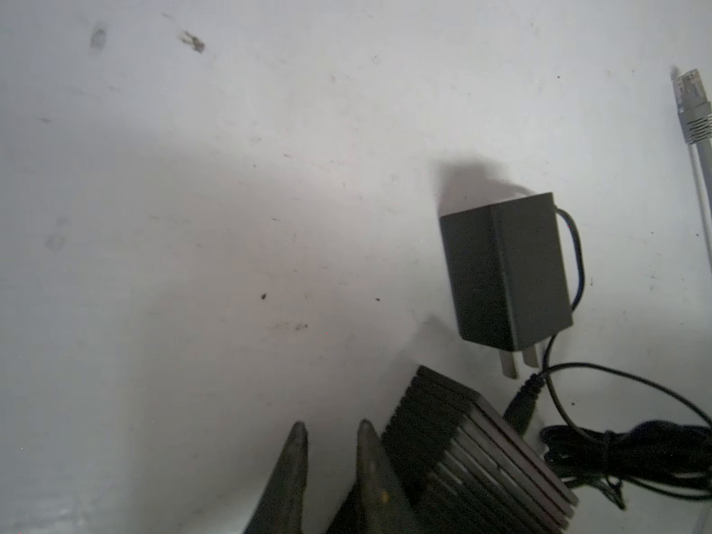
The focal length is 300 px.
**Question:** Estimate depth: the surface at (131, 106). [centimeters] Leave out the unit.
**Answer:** 7.8

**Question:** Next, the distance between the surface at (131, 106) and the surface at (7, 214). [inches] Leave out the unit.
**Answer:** 1.5

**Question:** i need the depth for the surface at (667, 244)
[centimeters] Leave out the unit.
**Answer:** 21.2

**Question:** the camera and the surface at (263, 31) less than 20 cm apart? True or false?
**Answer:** true

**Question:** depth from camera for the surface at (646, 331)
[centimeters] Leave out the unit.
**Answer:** 19.7

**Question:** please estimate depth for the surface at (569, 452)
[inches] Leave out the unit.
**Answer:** 5.5

